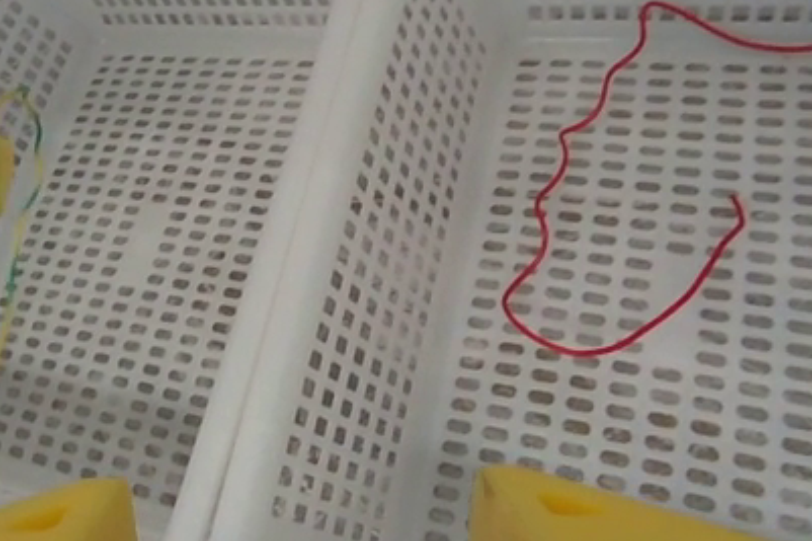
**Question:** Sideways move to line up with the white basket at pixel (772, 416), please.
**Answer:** Right: 18.6cm

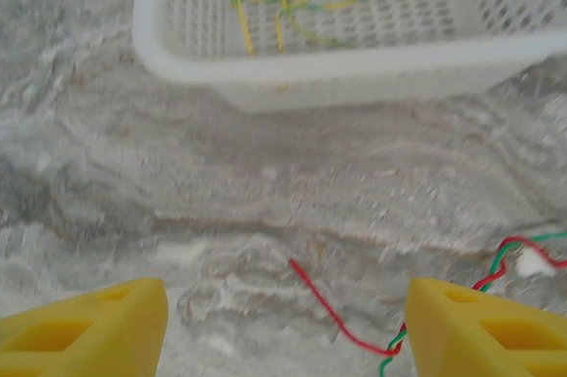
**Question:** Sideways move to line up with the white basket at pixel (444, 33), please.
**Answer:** Right: 12.8cm

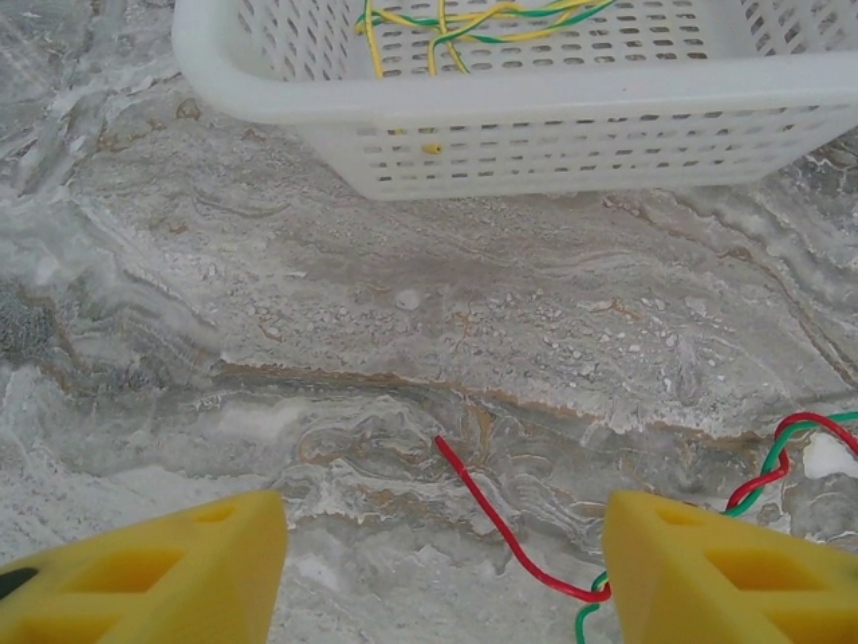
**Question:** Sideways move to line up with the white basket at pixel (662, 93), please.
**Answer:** Right: 5.7cm

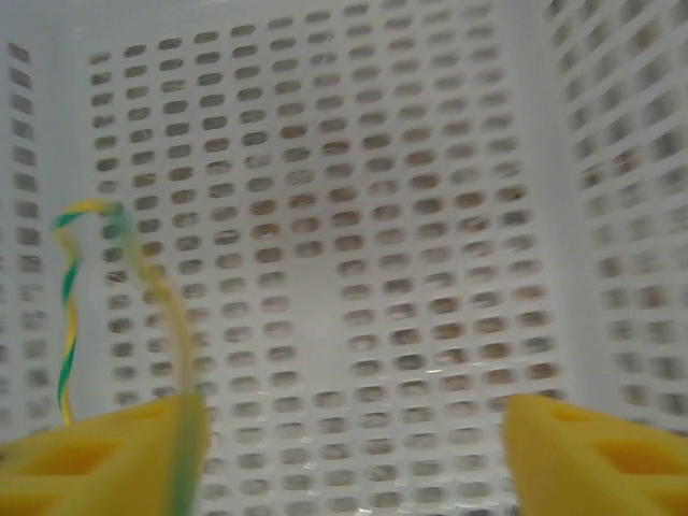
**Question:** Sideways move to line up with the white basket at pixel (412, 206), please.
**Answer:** Right: 2.2cm

